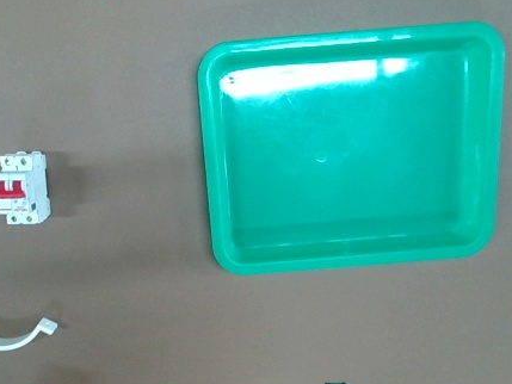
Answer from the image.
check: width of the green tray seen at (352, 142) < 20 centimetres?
no
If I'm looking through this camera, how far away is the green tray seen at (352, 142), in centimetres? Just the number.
54.4
